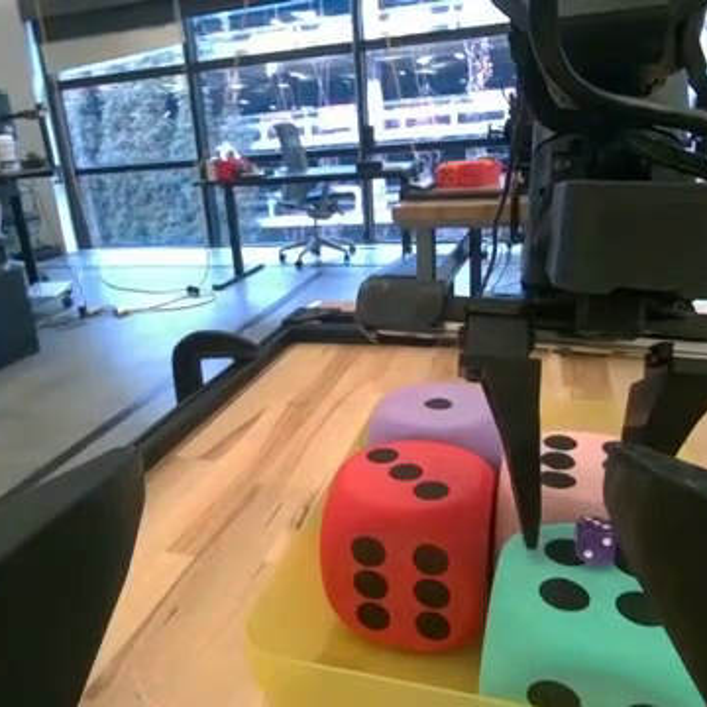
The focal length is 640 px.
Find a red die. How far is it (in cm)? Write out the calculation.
Location: (407, 517)
Edge pixels: (399, 646), (411, 442)
Apparent size = √((411 - 399)² + (646 - 442)²) = 204 px
Physical size ≈ 10.0 cm
Depth = focal length · physical size / apparent size = 640 · 10.0 / 204 = 31.4 cm
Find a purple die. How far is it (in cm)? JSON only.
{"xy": [594, 531], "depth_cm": 24.8}
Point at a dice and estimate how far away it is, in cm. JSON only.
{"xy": [578, 645], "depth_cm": 20.5}
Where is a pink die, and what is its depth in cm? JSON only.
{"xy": [572, 454], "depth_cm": 32.1}
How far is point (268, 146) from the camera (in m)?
4.840
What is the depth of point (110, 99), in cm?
513.4
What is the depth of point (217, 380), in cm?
65.6
